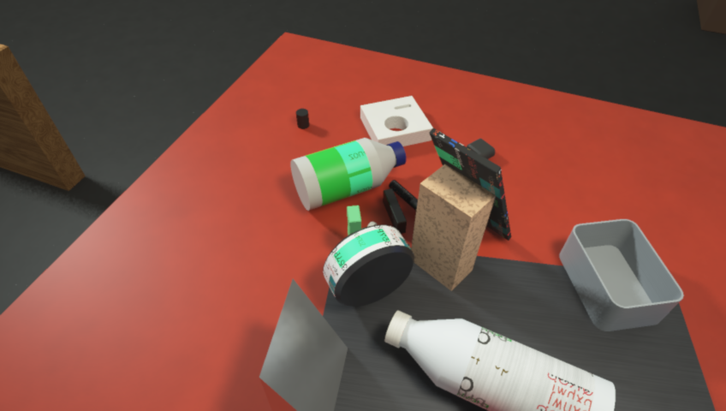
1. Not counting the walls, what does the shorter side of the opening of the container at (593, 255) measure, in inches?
2.6 in
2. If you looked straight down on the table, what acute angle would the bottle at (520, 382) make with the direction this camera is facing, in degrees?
64°
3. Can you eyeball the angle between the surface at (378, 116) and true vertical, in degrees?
90°
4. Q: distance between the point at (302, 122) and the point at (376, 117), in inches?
4.0 in
